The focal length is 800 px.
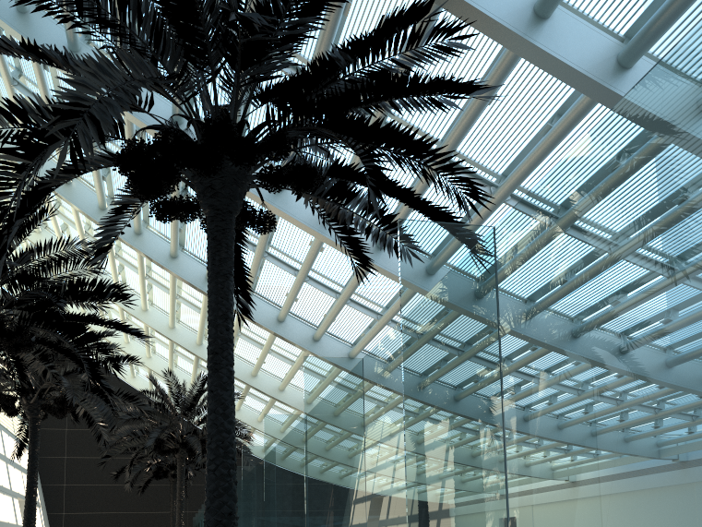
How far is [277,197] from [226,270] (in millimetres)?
6560

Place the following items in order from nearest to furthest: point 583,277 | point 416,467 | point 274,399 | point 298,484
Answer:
1. point 583,277
2. point 416,467
3. point 298,484
4. point 274,399

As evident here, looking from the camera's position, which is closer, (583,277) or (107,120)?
(583,277)

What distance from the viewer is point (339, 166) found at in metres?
7.80

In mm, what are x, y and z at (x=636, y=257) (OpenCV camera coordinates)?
(1005, -18, 2874)

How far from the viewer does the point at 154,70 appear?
22.0 feet

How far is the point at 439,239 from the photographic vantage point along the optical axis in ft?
13.5

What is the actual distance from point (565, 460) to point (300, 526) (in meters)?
6.28

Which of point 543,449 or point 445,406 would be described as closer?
point 543,449

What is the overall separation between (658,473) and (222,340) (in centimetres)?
502

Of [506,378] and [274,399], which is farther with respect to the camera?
[274,399]

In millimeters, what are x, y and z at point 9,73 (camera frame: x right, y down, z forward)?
(-6452, -3484, 16507)

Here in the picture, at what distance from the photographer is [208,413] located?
6.89 meters

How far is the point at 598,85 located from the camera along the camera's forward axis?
8.32 meters

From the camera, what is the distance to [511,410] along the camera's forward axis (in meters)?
3.77

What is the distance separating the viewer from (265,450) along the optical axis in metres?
9.12

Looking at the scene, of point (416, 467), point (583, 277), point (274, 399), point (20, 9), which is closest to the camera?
point (583, 277)

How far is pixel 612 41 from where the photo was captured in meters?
8.48

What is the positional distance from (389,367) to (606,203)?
306 cm

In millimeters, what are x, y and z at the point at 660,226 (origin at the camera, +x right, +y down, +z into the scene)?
(1039, -121, 2751)

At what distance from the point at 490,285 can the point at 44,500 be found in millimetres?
34449

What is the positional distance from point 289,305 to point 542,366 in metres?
14.9

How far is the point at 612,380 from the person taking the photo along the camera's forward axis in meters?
2.92
